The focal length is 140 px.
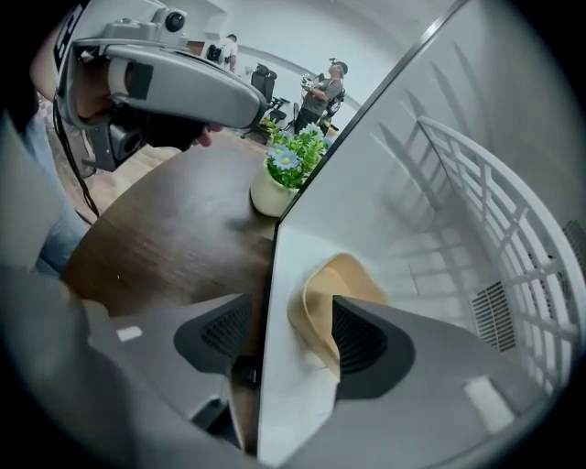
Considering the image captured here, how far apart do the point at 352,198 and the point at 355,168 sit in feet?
0.130

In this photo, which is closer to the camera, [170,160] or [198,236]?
[198,236]

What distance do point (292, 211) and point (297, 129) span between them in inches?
84.00

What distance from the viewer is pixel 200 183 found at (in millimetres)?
247

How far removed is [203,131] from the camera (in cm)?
9.3

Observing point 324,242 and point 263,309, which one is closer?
point 263,309

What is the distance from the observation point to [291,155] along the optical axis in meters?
0.186

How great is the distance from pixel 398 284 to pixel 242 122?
11.58 inches

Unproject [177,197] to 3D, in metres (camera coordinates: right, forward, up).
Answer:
(-0.209, 0.206, 0.057)

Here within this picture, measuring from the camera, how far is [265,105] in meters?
0.066

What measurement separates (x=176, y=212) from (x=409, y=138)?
32.7 centimetres

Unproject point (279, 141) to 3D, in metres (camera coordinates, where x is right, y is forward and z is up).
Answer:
(-0.022, 0.214, 0.149)

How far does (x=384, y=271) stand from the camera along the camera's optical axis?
0.230 m

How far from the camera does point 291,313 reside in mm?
129

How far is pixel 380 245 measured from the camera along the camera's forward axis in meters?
0.225

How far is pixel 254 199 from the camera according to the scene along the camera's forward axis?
276mm

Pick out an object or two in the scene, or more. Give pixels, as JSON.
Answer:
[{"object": "tan container", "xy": [320, 301]}]

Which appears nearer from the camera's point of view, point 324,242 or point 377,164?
point 377,164
